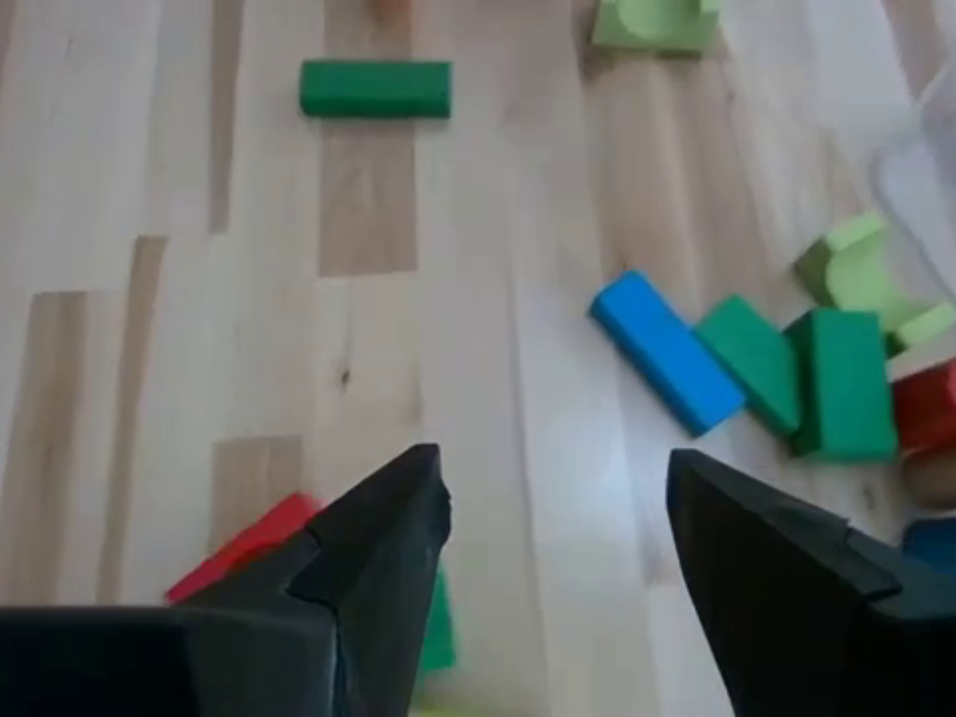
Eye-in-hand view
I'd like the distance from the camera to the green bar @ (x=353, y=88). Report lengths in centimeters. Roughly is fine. 31
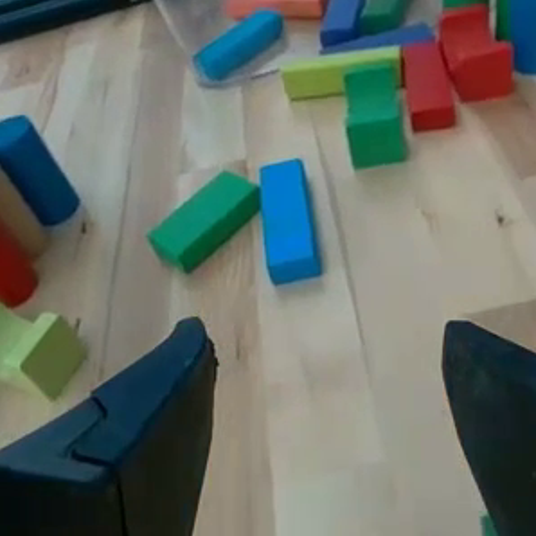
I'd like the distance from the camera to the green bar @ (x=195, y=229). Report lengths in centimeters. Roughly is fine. 30
